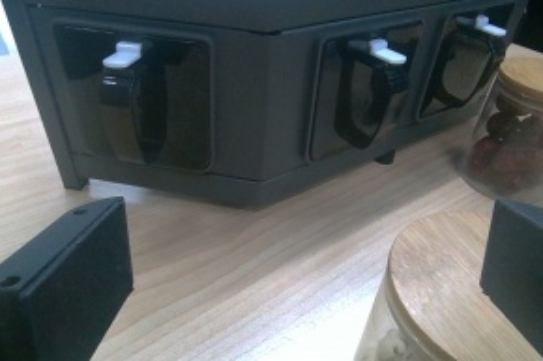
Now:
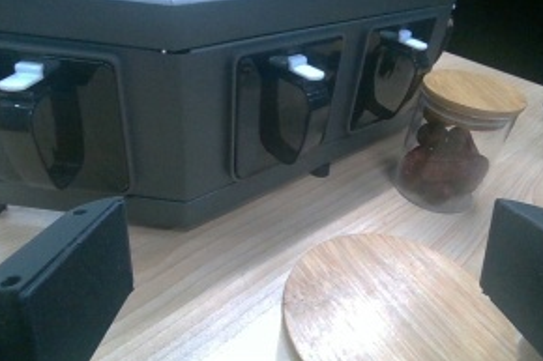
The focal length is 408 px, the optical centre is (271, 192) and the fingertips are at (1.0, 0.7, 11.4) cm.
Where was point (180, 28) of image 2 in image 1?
[272, 10]
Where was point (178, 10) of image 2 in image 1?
out of view
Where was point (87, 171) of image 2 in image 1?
[169, 148]
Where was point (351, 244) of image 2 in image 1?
[448, 220]
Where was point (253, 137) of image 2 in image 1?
[329, 120]
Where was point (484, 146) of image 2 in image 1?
out of view
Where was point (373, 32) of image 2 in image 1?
[451, 18]
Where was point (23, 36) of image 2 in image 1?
[126, 17]
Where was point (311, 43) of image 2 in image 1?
[392, 28]
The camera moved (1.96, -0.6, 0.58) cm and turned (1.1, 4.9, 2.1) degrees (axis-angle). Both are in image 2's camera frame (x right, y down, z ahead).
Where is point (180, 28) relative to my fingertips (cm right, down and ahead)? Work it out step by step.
Same point in image 1: (272, 10)
Lens distortion: small
Corrected for the turn = (272, 10) rotated by (-1.1, -4.9, -2.1) degrees = (231, 19)
Shift in x = 231 - 180 = 51 px
Pixels from centre = 231 - 271 = -40 px
Depth = (focal length * move right - pixels from centre * move ahead) / shift = (408 * 1.96 - (-40) * 0.58) / 51 = (799.68 - (-23.2)) / 51 = 822.88 / 51 = 16.1 cm
Right of the camera = (x - centre x) * depth / focal length = (180 - 271) * 16.1 / 408 = -3.6 cm
Down from the camera = (y - centre y) * depth / focal length = (28 - 192) * 16.1 / 408 = -6.5 cm
From the fingertips = (right, down, depth) - fingertips = (-3.6, -6.5, 16.1) - (1.0, 0.7, 11.4) = (-4.6, -7.2, 4.7) cm
Between the fingers? no
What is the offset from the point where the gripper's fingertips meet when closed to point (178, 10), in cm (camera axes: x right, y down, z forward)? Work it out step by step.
Same point in image 1: out of view, so can't triangulate
Estimated depth ~ 15.2 cm
Right of the camera = (x - centre x) * depth / focal length = (178 - 271) * 15.2 / 408 = -3.5 cm
Down from the camera = (y - centre y) * depth / focal length = (10 - 192) * 15.2 / 408 = -6.8 cm
From the fingertips = (right, down, depth) - fingertips = (-3.5, -6.8, 15.2) - (1.0, 0.7, 11.4) = (-4.5, -7.5, 3.8) cm
Between the fingers? no
